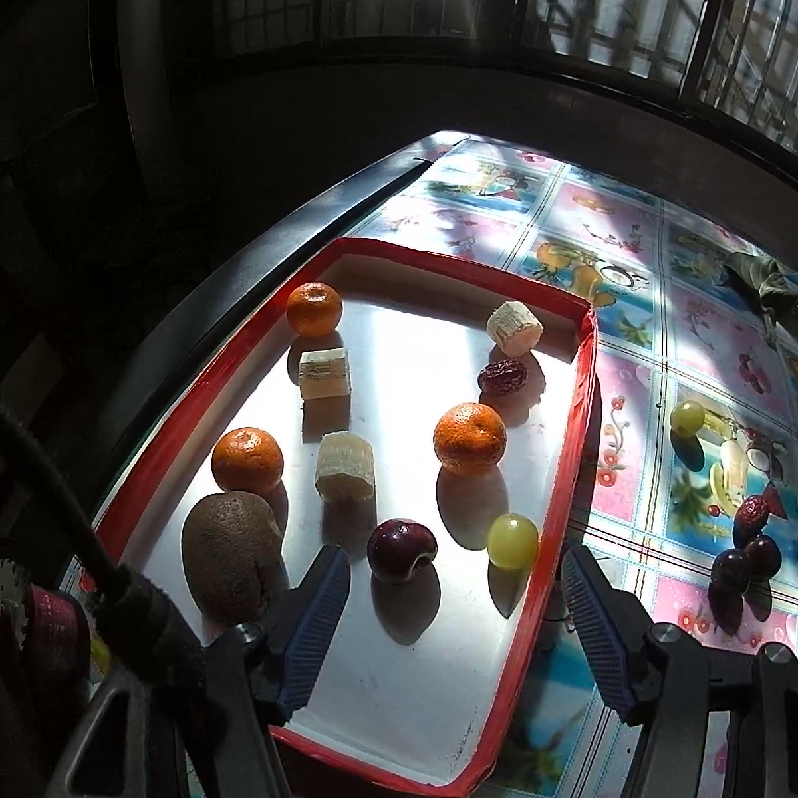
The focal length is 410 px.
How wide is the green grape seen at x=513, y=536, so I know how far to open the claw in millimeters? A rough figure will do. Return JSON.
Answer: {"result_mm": 23}
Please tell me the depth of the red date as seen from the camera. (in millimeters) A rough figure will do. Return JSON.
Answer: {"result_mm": 229}
